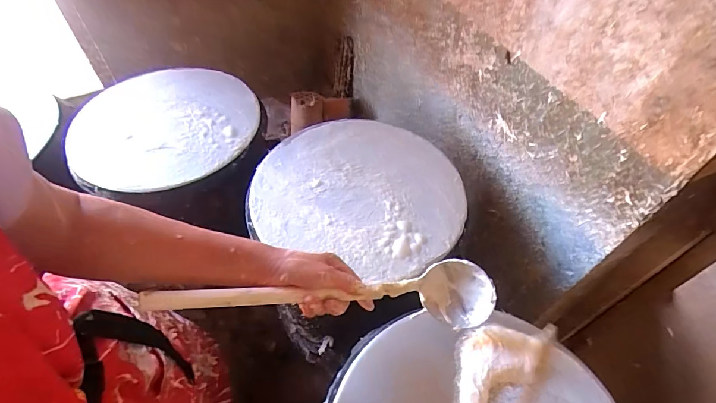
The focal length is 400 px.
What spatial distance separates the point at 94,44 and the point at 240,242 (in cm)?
119.1

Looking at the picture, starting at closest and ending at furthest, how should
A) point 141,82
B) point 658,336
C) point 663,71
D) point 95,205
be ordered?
point 95,205, point 663,71, point 141,82, point 658,336

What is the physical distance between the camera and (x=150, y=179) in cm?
75.9

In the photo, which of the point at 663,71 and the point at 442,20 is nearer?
the point at 663,71

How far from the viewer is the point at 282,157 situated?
0.77 meters

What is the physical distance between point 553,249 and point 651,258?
0.513 feet

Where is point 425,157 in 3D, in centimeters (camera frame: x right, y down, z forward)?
(13.3, -8.7, 78.4)

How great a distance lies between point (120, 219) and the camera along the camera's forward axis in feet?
1.29

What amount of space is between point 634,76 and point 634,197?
0.17 m

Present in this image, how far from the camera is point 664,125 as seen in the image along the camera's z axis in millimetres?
504

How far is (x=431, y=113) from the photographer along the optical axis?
1.00 m

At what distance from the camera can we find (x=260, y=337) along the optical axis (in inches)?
55.03

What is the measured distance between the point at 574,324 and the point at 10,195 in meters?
1.05

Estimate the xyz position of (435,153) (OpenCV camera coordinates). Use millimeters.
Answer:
(154, -95, 790)

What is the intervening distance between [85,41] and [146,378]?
49.68 inches

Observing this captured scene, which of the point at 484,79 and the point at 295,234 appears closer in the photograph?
the point at 295,234

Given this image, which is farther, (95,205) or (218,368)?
(218,368)

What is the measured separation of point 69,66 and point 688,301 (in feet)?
7.88

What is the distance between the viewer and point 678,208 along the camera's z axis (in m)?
0.62

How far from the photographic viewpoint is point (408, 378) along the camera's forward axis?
607 mm

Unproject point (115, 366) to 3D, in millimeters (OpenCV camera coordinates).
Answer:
(-246, 168, 404)

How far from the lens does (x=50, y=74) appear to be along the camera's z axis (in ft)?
4.54

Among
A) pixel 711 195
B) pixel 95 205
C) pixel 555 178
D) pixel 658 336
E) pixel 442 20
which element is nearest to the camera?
pixel 95 205
